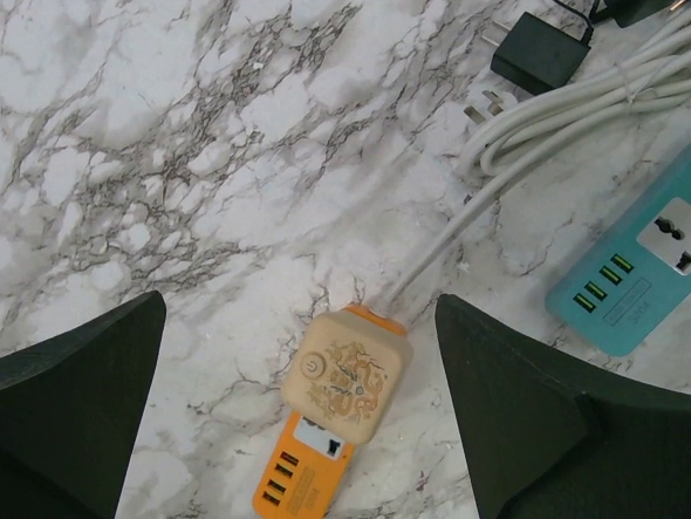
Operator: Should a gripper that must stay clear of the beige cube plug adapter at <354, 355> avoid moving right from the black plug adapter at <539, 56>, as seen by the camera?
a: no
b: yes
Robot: a
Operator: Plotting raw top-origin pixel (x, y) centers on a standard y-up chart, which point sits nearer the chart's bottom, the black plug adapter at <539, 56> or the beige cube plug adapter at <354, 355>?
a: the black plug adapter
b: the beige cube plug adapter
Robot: a
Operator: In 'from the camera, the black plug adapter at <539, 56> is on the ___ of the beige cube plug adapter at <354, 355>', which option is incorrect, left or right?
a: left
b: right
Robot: a
